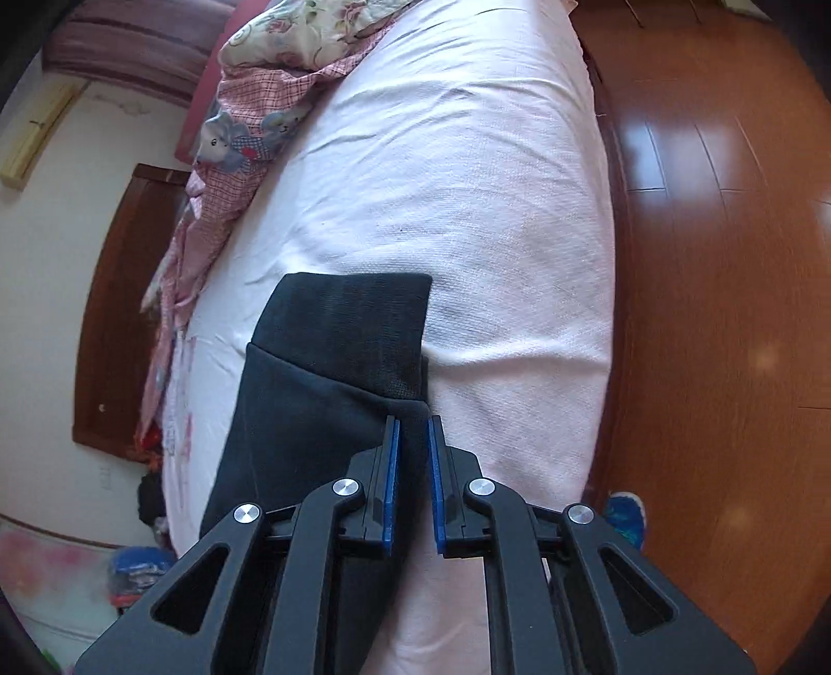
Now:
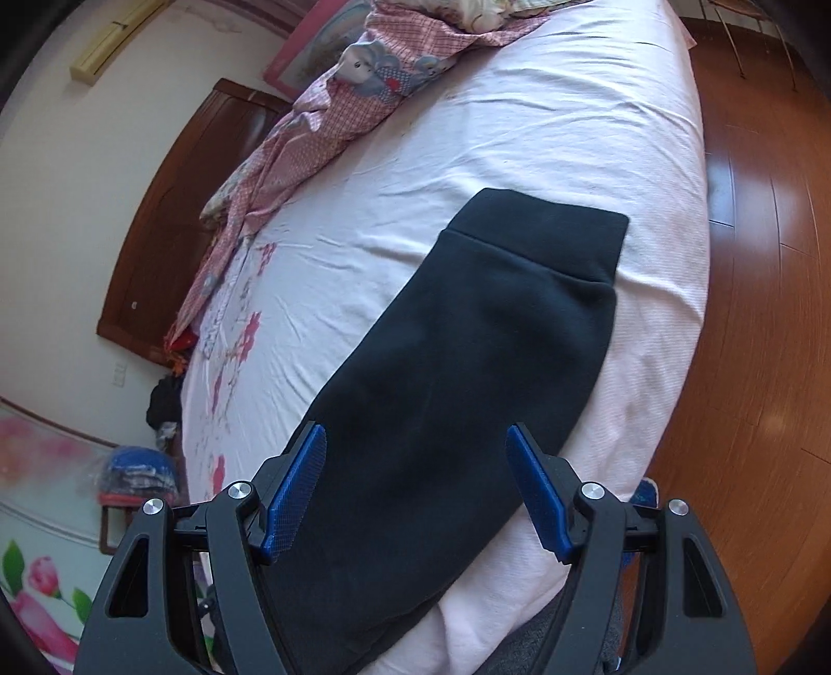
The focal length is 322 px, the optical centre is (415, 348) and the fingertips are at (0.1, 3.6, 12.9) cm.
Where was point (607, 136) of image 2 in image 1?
[424, 147]
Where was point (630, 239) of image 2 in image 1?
[449, 297]
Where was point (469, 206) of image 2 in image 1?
[268, 306]
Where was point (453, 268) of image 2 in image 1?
[255, 395]
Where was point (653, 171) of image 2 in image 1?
[485, 172]
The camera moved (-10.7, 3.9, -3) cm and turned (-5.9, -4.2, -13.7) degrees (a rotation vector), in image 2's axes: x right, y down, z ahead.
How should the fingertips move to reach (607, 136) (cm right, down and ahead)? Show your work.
Match in image 1: (424, 147)
Lens distortion: too large to triangulate
Depth by eye ≈ 18.3 cm
Right of the camera ≈ 15.5 cm
Down from the camera ≈ -17.2 cm
Offset = (right, down, depth) - fingertips = (15.5, -17.2, 18.3) - (0.1, 3.6, 12.9) = (15.4, -20.8, 5.4) cm
Between the fingers? no
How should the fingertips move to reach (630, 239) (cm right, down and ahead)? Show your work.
Match in image 1: (449, 297)
Lens distortion: too large to triangulate
Depth by eye ≈ 16.4 cm
Right of the camera ≈ 13.8 cm
Down from the camera ≈ -7.0 cm
Offset = (right, down, depth) - fingertips = (13.8, -7.0, 16.4) - (0.1, 3.6, 12.9) = (13.7, -10.6, 3.5) cm
Between the fingers? no
